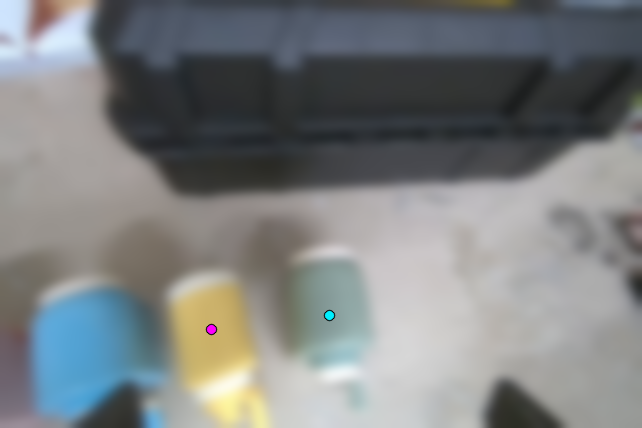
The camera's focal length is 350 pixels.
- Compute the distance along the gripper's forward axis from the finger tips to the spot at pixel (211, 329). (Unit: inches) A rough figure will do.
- 4 inches
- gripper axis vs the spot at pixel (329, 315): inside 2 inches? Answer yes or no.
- no
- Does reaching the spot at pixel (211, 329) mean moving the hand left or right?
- left
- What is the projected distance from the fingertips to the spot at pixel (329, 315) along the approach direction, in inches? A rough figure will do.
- 4 inches
